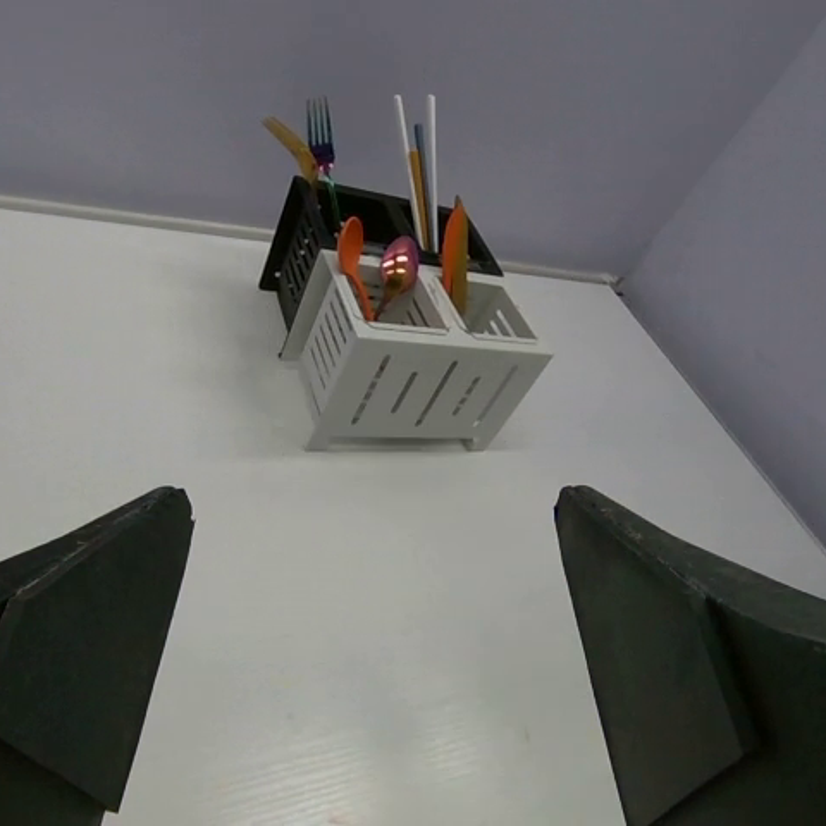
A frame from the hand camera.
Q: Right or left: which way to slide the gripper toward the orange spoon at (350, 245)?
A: Left.
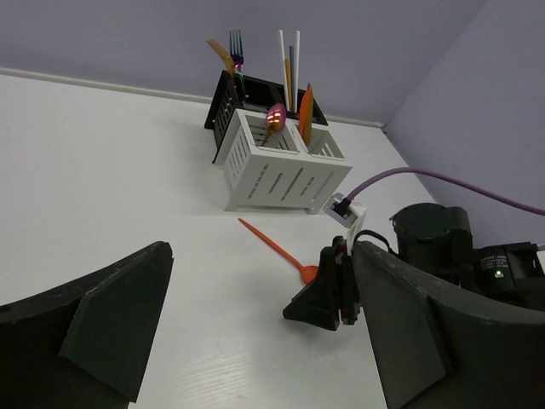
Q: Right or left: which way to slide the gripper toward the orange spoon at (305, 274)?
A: Right.
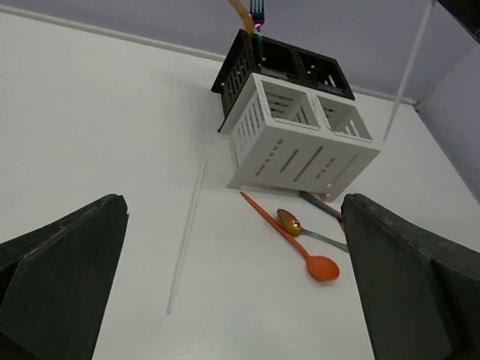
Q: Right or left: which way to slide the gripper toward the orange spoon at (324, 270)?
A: Right.
